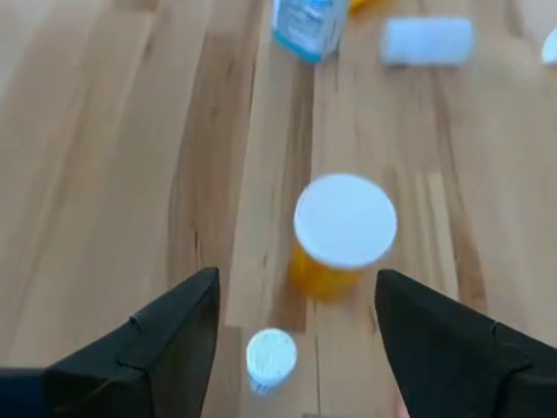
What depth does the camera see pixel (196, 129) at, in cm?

The depth is 28.3 cm.

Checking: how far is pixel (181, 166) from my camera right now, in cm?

Close to 26.7 cm.

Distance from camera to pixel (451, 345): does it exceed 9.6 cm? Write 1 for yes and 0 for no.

0

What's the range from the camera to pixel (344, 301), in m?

About 0.231 m from the camera.

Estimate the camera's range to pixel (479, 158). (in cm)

Estimated at 28.7 cm.

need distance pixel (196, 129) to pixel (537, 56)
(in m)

The distance is about 0.281 m.

